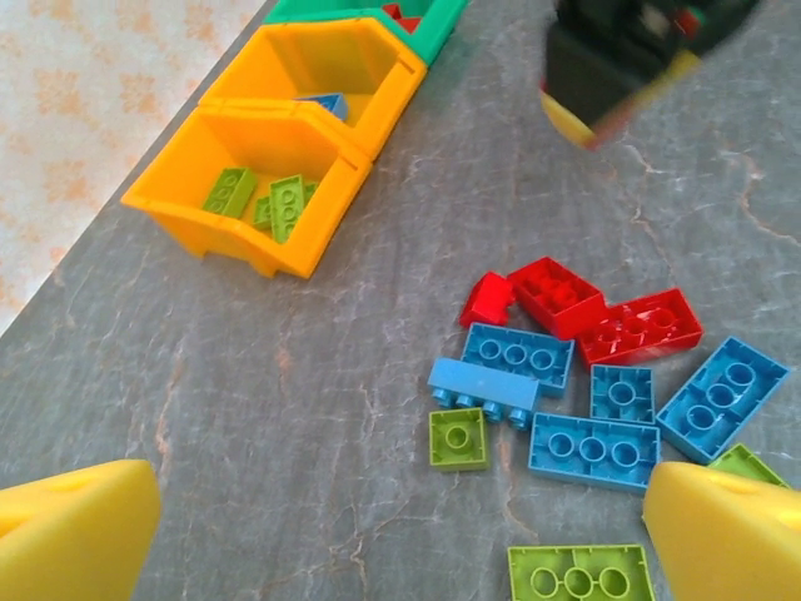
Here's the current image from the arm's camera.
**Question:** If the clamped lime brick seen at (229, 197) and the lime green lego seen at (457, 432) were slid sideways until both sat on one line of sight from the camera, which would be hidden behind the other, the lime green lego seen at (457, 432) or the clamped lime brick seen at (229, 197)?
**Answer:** the clamped lime brick

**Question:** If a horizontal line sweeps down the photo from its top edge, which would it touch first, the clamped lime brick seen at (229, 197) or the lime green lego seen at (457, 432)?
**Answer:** the clamped lime brick

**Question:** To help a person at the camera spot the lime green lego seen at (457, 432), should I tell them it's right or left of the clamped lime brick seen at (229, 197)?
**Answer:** right

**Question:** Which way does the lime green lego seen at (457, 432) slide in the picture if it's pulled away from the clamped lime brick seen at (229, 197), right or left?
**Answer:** right

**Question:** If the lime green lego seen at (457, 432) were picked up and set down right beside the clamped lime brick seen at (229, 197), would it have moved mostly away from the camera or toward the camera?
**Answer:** away from the camera

